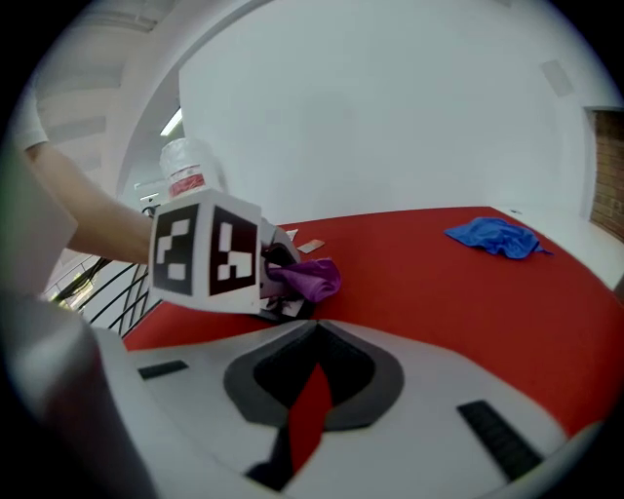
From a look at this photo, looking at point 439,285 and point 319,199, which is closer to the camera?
point 439,285

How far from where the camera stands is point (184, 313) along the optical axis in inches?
10.64

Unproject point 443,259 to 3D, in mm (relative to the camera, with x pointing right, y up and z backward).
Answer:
(277, -26, -260)

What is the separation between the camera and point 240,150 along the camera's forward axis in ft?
2.112

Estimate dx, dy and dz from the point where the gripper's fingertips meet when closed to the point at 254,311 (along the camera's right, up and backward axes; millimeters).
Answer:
(-42, 1, -3)

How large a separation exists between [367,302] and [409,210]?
54.7cm

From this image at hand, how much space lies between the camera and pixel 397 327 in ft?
0.556

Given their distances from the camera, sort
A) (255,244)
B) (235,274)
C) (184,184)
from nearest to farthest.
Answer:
(235,274) < (255,244) < (184,184)

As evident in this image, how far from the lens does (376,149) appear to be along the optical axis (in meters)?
0.506

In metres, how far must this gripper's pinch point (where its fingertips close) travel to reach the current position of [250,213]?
0.090

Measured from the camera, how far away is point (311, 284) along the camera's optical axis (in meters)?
0.191

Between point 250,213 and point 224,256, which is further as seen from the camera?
point 250,213

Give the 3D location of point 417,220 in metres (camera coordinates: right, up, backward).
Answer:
(0.366, 0.096, -0.460)

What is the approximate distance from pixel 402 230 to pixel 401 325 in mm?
334

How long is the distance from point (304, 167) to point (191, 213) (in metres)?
0.648

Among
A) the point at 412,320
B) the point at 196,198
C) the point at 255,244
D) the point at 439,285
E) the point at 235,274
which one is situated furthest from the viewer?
the point at 439,285

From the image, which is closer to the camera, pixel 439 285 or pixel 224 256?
pixel 224 256

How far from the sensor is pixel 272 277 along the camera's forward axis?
0.623ft

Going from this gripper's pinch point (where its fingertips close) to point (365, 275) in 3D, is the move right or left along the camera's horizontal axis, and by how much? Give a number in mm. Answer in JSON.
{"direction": "right", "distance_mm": 107}

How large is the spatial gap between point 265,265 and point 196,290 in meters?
0.105

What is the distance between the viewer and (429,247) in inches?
12.24

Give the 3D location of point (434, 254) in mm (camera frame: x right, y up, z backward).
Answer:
(271, -17, -282)

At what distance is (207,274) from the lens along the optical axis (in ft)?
0.223

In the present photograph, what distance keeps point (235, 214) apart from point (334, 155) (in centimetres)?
61.3

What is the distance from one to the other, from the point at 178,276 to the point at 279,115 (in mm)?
774

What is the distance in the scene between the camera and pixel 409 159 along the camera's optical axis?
19.09 inches

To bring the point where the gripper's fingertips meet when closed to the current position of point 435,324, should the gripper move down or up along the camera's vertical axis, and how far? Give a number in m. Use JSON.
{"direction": "down", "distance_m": 0.051}
